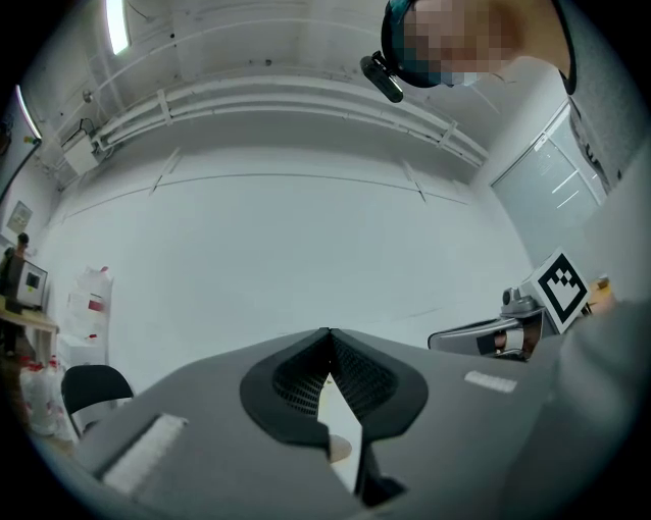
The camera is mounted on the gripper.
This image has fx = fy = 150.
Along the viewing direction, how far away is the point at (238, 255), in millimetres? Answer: 757 mm
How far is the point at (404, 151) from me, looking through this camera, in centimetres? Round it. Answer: 157 cm
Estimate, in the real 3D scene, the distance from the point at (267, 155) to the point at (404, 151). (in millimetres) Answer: 1632 mm
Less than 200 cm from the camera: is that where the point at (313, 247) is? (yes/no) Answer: yes
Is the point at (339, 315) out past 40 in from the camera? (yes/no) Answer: no
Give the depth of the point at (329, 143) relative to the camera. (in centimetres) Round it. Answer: 131 cm
